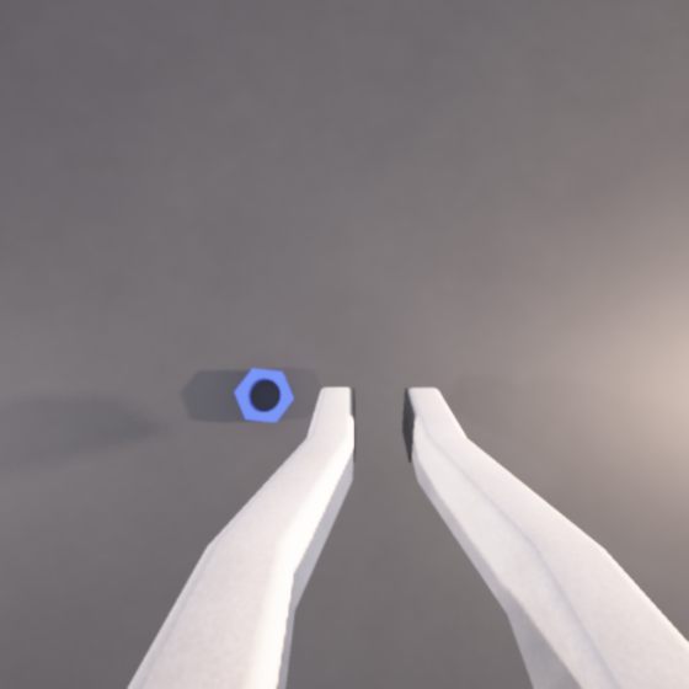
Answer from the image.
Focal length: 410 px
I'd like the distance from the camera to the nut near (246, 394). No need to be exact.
15 cm
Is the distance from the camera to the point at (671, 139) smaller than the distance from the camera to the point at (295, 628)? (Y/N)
N
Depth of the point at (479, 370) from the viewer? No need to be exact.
17 cm
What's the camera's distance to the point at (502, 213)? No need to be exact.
19 cm
